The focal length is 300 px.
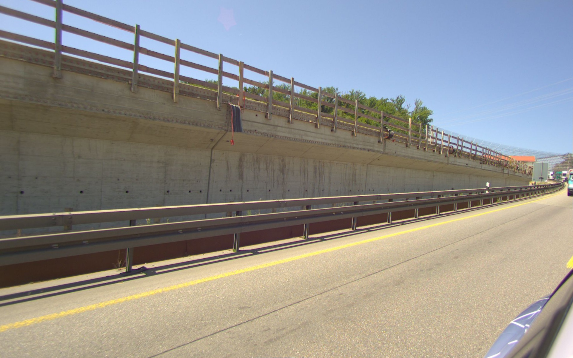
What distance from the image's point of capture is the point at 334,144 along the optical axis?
44.5ft

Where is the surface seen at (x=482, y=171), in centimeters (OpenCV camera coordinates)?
(2114, -43, 3141)

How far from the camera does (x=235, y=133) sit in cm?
1006

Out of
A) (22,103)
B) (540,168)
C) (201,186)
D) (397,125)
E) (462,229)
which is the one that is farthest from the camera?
(540,168)

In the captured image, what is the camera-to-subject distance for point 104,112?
24.5ft

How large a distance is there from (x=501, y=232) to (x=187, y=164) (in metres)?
9.56

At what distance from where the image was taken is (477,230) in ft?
27.6

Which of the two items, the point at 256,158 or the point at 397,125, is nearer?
the point at 256,158

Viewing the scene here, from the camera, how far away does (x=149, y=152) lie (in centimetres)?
918

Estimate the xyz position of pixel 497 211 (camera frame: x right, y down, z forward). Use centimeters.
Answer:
(951, 154, 1311)

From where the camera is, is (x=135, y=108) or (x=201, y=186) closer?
(x=135, y=108)

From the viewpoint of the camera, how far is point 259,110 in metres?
10.6

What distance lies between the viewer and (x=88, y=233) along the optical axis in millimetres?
6905

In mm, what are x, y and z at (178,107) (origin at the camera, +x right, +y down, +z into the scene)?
(-3055, -1924, 8655)

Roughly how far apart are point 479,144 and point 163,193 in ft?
95.7

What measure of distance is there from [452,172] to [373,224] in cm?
2153

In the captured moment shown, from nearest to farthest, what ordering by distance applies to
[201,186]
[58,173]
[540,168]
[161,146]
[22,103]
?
1. [22,103]
2. [58,173]
3. [161,146]
4. [201,186]
5. [540,168]

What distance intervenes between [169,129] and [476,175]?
33598 mm

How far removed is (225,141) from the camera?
10.3 m

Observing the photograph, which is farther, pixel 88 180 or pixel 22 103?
pixel 88 180

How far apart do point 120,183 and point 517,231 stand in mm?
11333

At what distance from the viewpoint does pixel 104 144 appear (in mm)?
8382

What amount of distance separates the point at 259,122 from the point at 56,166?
6.04 meters
